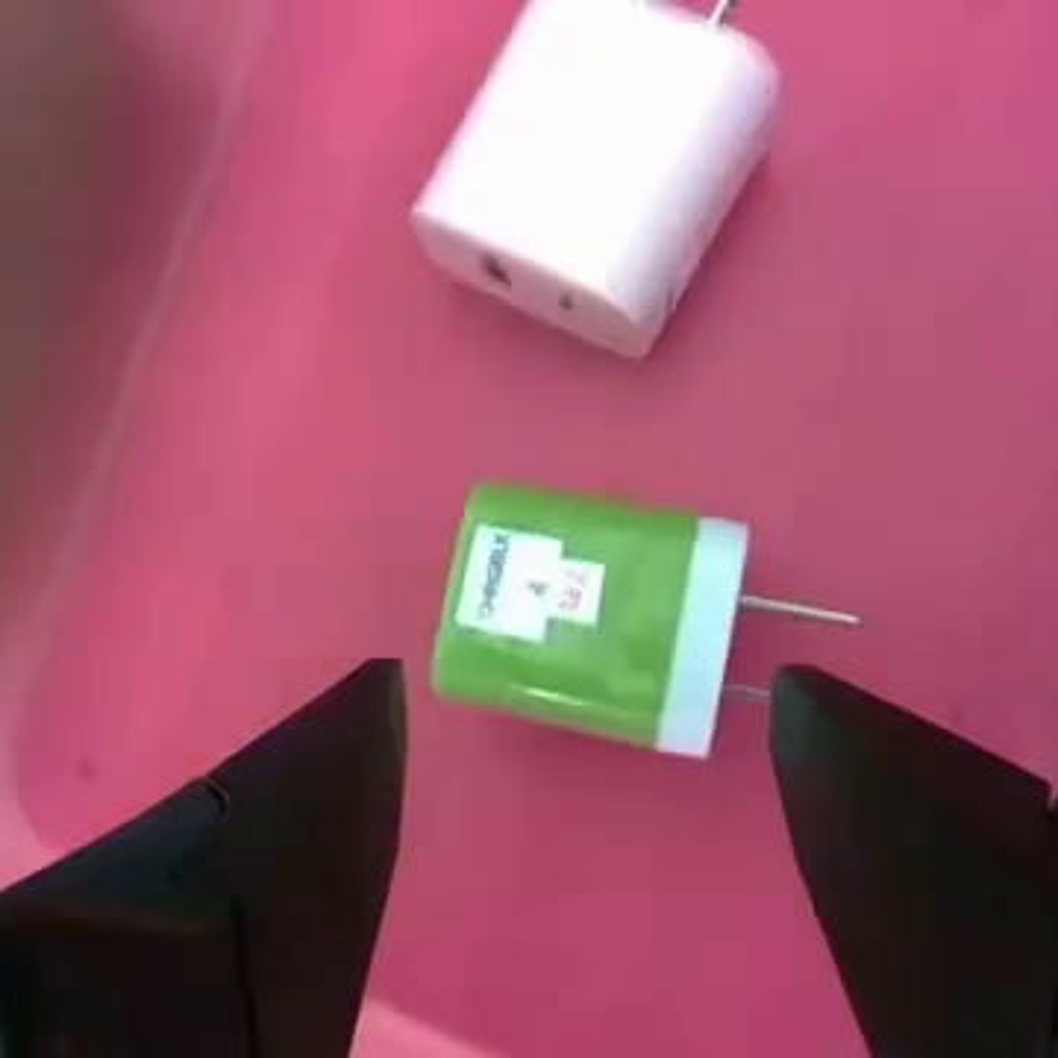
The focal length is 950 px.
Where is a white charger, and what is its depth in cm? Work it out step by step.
Location: (595, 163)
Endpoints: (480, 85), (723, 222)
Size in pixels = √((723 − 480)² + (222 − 85)²) = 279 px
Real size ≈ 4.3 cm
Distance = focal length × real size ÷ size in pixels = 950 × 4.3 ÷ 279 = 14.6 cm
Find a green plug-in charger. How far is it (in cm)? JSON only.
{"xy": [595, 624], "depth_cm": 12.4}
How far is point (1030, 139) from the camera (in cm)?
15.5
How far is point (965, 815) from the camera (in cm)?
6.8
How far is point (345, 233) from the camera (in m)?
0.180
